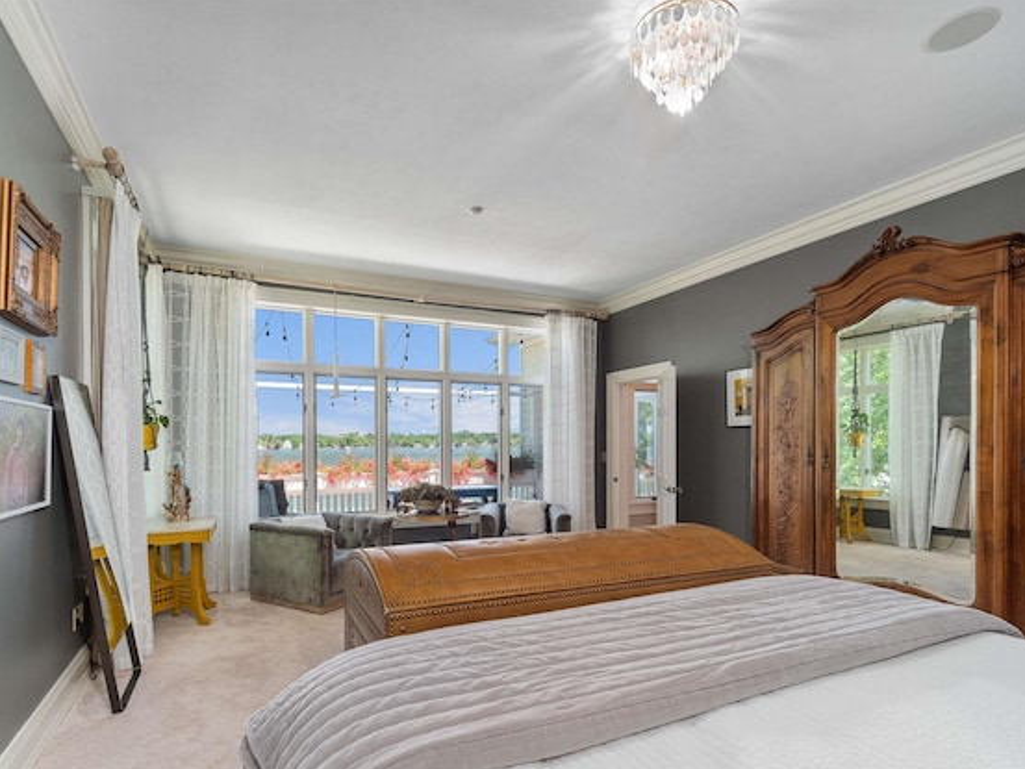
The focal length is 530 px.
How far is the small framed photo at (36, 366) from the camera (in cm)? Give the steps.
Opposite edges: (35, 340), (34, 394)
Real size ≈ 21.6 cm
Size in pixels = √((35 - 34)² + (394 - 340)²) = 54 px
Depth = focal length · real size / size in pixels = 530 · 21.6 / 54 = 212.0 cm
